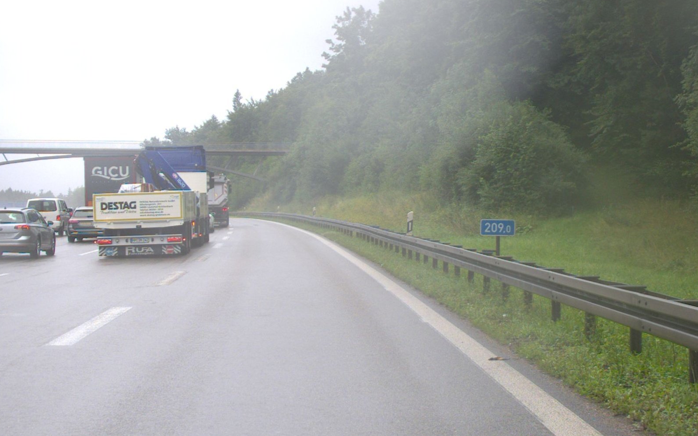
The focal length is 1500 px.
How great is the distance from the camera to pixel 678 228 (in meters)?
49.7

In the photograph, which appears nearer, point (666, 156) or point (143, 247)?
point (143, 247)

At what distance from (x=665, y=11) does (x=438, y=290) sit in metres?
38.3

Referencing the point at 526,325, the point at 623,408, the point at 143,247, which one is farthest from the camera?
the point at 143,247

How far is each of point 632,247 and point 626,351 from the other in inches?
1256

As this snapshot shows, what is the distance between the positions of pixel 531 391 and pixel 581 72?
6602 centimetres

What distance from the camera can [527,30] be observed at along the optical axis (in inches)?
2840

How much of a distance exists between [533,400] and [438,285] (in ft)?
46.2

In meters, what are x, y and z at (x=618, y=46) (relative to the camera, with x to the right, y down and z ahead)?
(10.91, -6.92, 60.90)

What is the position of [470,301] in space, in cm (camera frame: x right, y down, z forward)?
(177, 121, 2181)

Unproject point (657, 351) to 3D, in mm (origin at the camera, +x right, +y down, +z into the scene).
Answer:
(2782, 1202, 13527)

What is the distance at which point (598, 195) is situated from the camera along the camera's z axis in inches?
2393

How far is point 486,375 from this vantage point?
516 inches

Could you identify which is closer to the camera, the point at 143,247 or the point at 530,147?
the point at 143,247

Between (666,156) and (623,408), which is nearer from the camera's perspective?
(623,408)

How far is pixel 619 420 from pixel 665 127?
4974 centimetres

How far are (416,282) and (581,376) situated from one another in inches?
604

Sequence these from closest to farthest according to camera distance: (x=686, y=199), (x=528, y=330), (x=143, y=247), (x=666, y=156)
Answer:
(x=528, y=330)
(x=143, y=247)
(x=686, y=199)
(x=666, y=156)

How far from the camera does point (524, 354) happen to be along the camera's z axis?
14.8 meters

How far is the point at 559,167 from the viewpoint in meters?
58.0

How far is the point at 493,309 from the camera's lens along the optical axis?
63.2 ft

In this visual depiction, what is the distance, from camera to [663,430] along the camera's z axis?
962cm

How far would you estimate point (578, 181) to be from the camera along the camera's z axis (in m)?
56.6
